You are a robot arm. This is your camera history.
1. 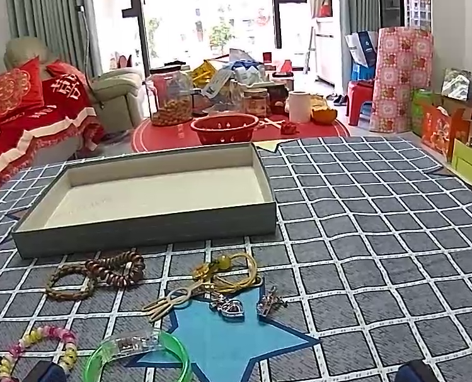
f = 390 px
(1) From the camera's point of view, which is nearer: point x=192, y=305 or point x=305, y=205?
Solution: point x=192, y=305
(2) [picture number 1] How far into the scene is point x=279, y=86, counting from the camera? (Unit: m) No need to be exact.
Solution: 1.5 meters
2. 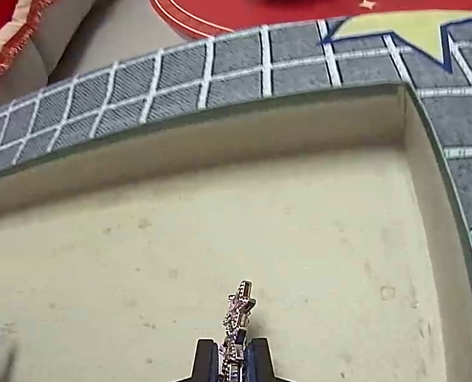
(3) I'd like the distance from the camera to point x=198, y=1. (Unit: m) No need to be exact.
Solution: 0.6 meters
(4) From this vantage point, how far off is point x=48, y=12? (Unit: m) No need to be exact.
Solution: 1.2 meters
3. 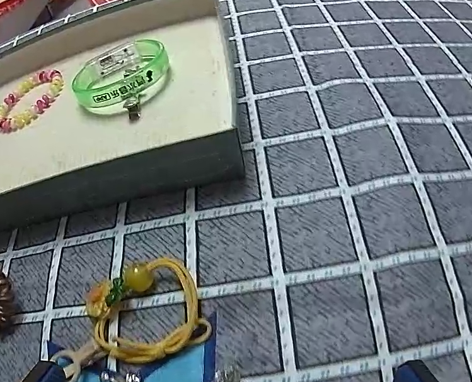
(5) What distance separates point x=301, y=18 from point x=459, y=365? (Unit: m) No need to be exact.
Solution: 0.3 meters
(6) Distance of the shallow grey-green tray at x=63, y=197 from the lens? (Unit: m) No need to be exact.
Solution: 0.2 meters
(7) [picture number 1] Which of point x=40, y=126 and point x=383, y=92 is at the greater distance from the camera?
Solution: point x=383, y=92
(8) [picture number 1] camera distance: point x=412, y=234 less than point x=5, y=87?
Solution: yep
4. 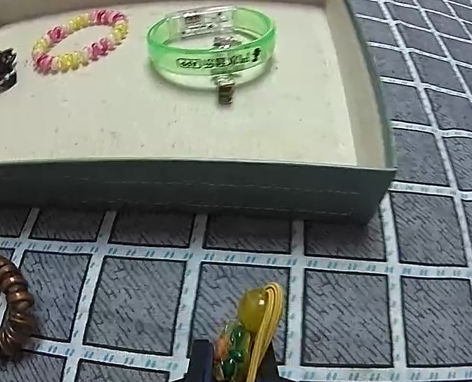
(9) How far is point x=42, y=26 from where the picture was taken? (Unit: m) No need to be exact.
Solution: 0.3 meters
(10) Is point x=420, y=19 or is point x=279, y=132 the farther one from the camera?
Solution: point x=420, y=19
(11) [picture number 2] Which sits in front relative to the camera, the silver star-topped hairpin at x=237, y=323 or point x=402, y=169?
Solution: the silver star-topped hairpin at x=237, y=323
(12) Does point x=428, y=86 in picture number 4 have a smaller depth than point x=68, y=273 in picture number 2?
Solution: nope
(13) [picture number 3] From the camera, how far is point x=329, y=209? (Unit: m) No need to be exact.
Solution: 0.2 meters
